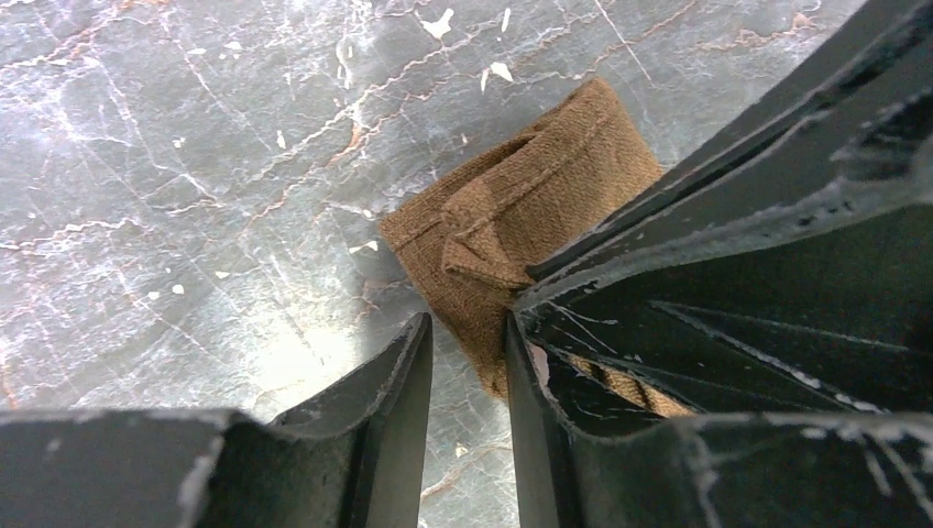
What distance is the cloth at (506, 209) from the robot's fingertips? ~4 cm
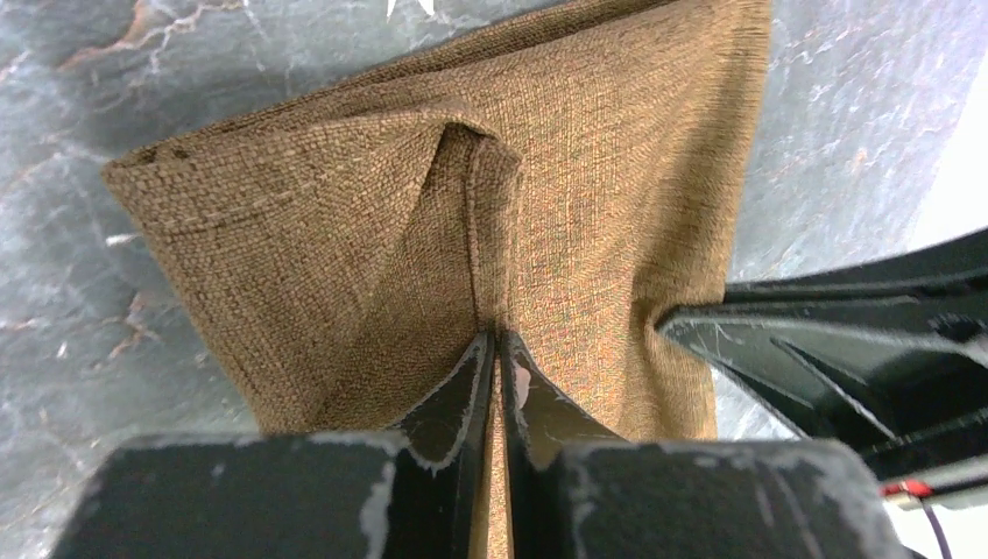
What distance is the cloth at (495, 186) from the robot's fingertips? ~5 cm
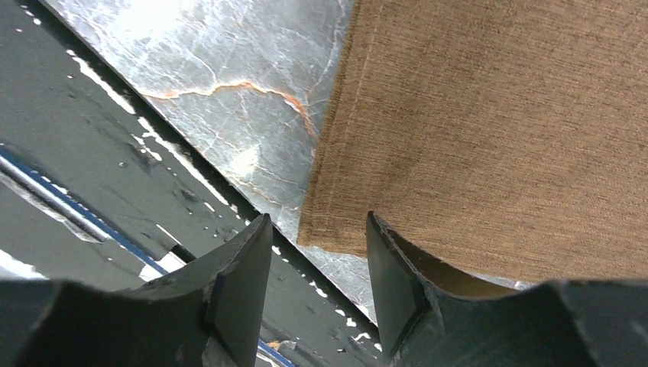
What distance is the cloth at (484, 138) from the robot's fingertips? ~8 cm
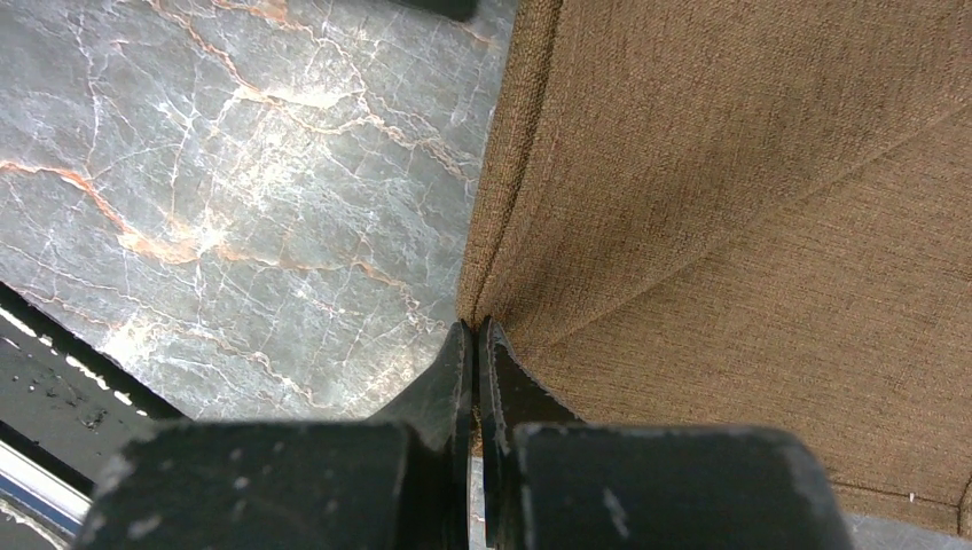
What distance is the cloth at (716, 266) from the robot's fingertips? ~9 cm
